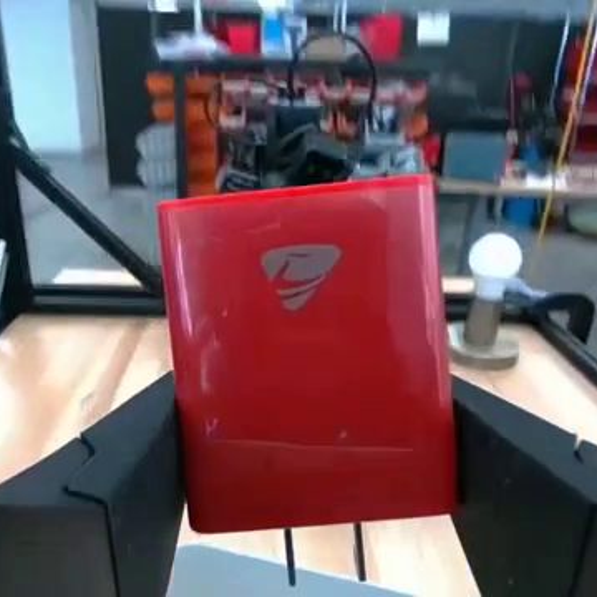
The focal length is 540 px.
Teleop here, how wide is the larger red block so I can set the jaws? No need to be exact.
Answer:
Close to 42 mm.
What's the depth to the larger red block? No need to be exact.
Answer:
The larger red block sits about 82 mm away.
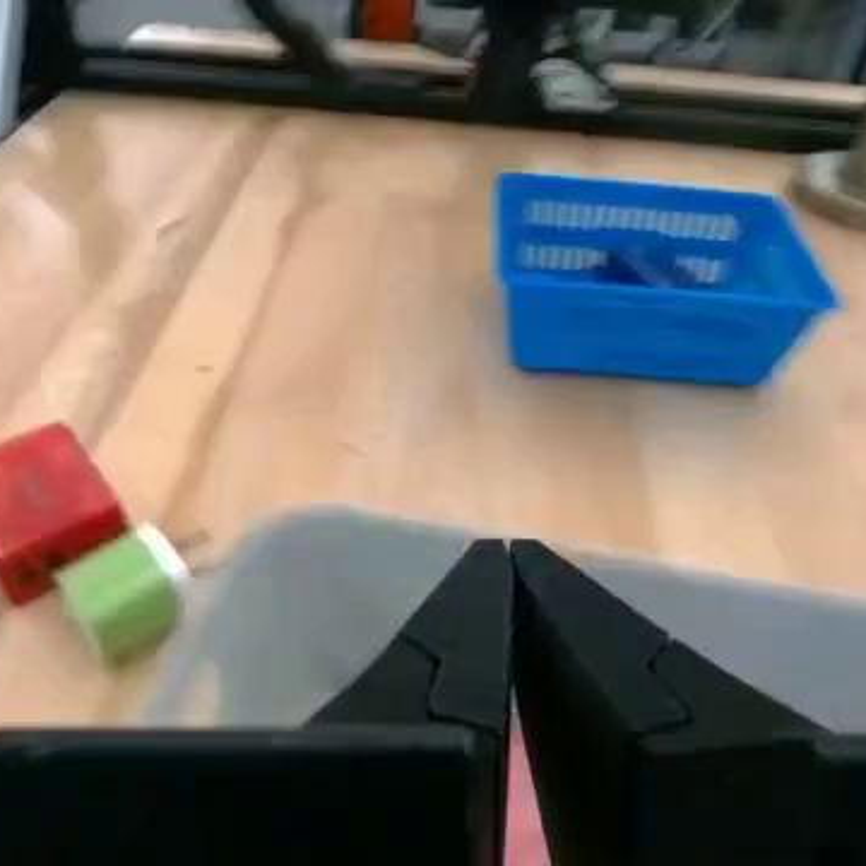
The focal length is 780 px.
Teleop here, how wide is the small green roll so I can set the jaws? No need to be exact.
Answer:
Close to 36 mm.
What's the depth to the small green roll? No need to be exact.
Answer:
The small green roll sits about 244 mm away.
